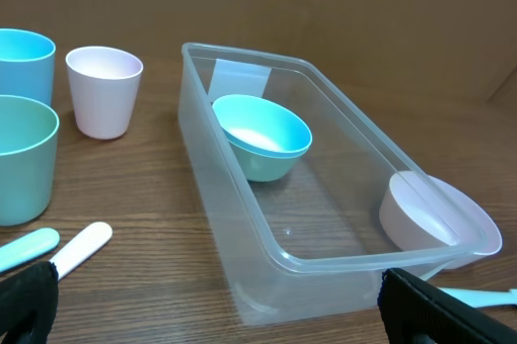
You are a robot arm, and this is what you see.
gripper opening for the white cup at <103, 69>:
6.4 cm
